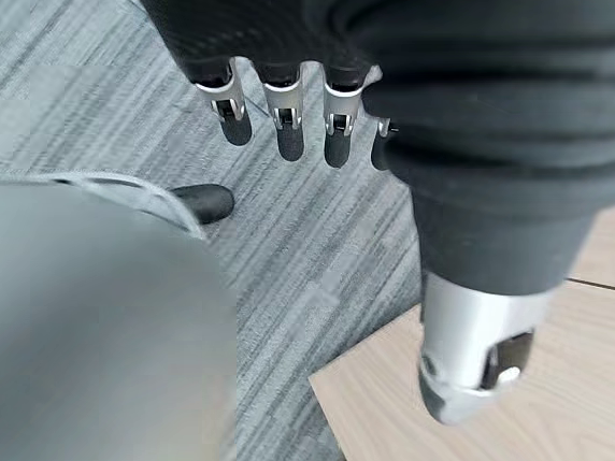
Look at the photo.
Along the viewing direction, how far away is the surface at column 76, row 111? 0.530 m.
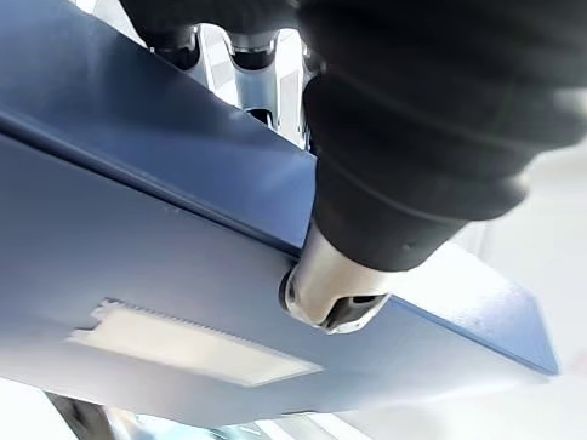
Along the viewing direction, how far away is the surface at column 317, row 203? 0.080 m.
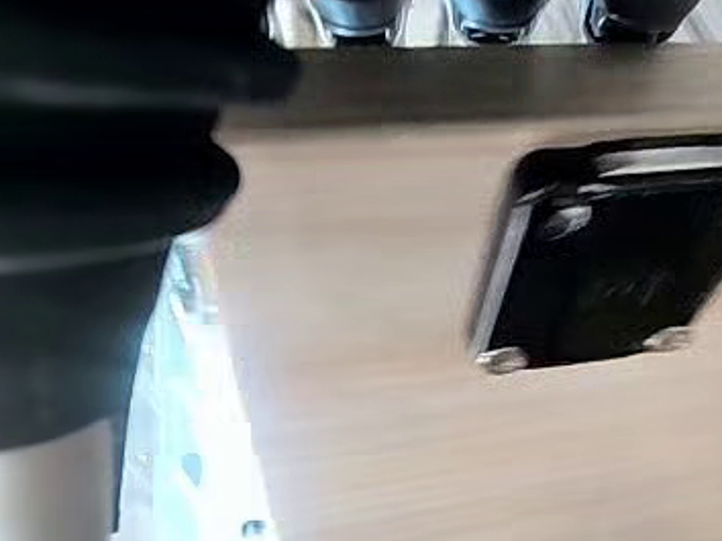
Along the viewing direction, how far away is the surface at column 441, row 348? 0.120 m.
